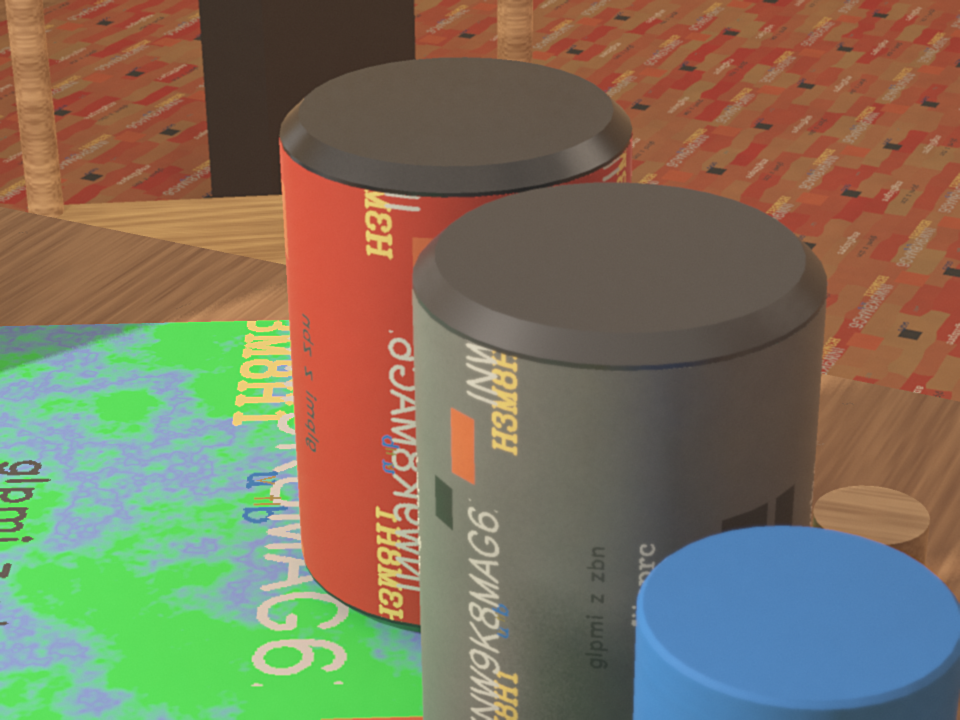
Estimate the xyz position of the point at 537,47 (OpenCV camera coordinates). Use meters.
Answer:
(0.094, -0.513, 3.527)

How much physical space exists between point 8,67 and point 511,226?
10.471ft

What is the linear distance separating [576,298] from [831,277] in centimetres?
238.2

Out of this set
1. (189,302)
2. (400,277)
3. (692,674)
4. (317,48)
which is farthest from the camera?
(317,48)

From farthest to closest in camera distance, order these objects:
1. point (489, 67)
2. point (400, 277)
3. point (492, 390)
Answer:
point (489, 67)
point (400, 277)
point (492, 390)

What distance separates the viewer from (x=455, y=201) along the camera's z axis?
41.9 centimetres

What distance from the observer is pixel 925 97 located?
329.6 cm

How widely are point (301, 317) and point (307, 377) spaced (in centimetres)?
1.4

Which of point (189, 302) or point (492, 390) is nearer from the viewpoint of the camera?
point (492, 390)

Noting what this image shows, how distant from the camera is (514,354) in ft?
1.170

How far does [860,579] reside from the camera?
32.7cm

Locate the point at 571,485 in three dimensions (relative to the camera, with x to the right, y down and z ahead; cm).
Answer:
(1.5, 2.1, 36.3)

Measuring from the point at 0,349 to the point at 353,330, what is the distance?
19.2 centimetres

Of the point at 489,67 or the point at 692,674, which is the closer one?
the point at 692,674

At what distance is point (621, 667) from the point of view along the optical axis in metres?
0.378

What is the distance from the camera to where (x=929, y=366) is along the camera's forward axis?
2484 mm

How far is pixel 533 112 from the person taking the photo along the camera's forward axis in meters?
0.447

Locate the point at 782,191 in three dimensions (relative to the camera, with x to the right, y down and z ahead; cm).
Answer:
(41.8, -23.3, 296.3)

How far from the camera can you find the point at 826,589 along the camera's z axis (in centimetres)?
32.5

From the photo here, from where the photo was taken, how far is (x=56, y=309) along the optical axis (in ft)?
2.044

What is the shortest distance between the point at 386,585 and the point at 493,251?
0.353 feet
